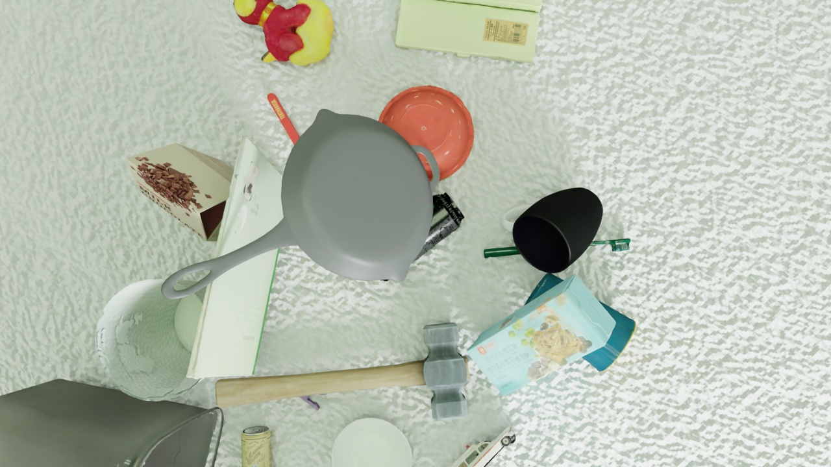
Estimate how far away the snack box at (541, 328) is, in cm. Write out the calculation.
Edges: (483, 373), (600, 303)
True size across the line of sight ~ 16.3 cm
Size in pixels = sqrt((600 - 483)**2 + (373 - 303)**2) = 136 px
Focal length ~ 600 px
Distance = focal length * true size / size in pixels = 600 * 16.3 / 136 = 71.9 cm
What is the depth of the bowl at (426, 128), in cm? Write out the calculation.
Edges: (395, 95), (465, 161)
True size across the line of sight ~ 12.5 cm
Size in pixels = sqrt((465 - 395)**2 + (161 - 95)**2) = 96 px
Distance = focal length * true size / size in pixels = 600 * 12.5 / 96 = 78.1 cm
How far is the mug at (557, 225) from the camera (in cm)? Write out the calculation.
Edges: (525, 260), (594, 193)
True size across the line of sight ~ 12.0 cm
Size in pixels = sqrt((594 - 525)**2 + (260 - 193)**2) = 96 px
Distance = focal length * true size / size in pixels = 600 * 12.0 / 96 = 75.0 cm
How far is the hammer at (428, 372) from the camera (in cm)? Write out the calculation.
Edges: (216, 404), (467, 367)
True size across the line of sight ~ 32.6 cm
Size in pixels = sqrt((467 - 216)**2 + (404 - 367)**2) = 254 px
Distance = focal length * true size / size in pixels = 600 * 32.6 / 254 = 77.0 cm
